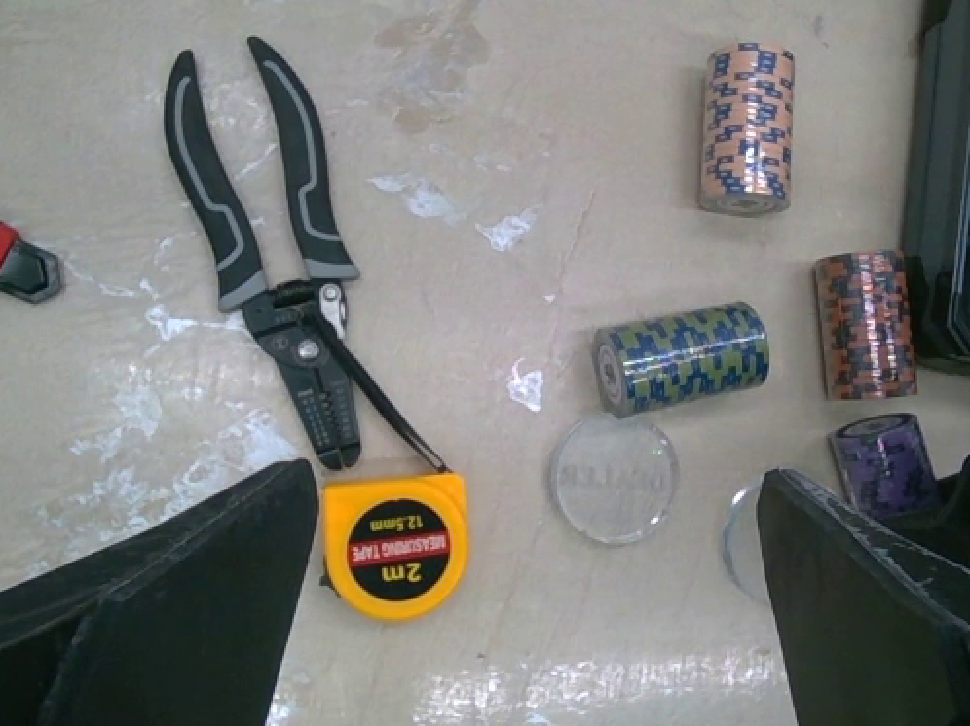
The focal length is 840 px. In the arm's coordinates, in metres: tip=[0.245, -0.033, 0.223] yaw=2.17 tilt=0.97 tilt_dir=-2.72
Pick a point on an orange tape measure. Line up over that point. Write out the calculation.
Orange tape measure: at (394, 544)
Going straight down, the gripper lands at: (425, 452)
Offset right in the image: about -0.012 m
Offset up in the image: about -0.035 m
Image right, in the arm's axes = (cos(yaw), sin(yaw)) = (cos(2.17), sin(2.17)) = (-0.564, 0.826)
Image up, in the arm's axes = (-sin(yaw), cos(yaw)) = (-0.826, -0.564)
Move = offset right * image right + offset up * image up = -0.012 * (-0.564, 0.826) + (-0.035) * (-0.826, -0.564) = (0.036, 0.010) m
New position = tip + move = (0.245, -0.033) + (0.036, 0.010) = (0.281, -0.023) m
Distance to move = sqrt(0.036^2 + 0.010^2) = 0.037 m
Already lined up (within 0.02 m)? 0.037 >= 0.02, so no
